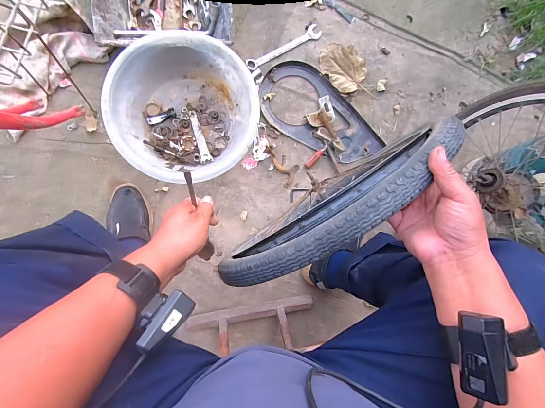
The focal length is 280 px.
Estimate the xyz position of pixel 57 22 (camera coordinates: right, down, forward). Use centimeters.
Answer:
(-49.6, -42.0, 64.2)

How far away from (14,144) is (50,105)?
0.12 m

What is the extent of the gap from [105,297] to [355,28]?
2.959 feet

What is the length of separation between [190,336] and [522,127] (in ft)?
3.80

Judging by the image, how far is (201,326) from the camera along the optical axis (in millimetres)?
681

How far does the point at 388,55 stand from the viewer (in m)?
0.82

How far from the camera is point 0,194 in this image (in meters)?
0.64

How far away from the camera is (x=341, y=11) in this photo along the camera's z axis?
2.613 ft

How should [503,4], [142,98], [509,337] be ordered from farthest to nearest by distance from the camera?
1. [503,4]
2. [142,98]
3. [509,337]

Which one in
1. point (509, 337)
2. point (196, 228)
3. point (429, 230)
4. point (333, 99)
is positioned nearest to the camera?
point (509, 337)

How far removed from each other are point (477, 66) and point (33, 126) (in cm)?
116.2

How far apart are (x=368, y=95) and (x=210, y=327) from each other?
2.503ft

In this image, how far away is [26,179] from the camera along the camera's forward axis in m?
0.65

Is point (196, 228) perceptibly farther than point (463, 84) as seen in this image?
No

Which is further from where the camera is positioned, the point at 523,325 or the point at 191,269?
the point at 191,269

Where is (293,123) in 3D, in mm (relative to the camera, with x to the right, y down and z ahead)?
(59, -225, 777)

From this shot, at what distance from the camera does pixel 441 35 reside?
0.86 metres

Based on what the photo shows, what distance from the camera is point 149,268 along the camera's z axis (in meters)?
0.31

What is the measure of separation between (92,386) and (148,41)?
64.5 centimetres

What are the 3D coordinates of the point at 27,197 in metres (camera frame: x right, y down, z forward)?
(-0.573, -0.014, 0.651)

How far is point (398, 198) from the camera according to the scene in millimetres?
300

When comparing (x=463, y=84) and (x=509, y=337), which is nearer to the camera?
(x=509, y=337)

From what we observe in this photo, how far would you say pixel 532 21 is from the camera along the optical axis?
0.87 metres
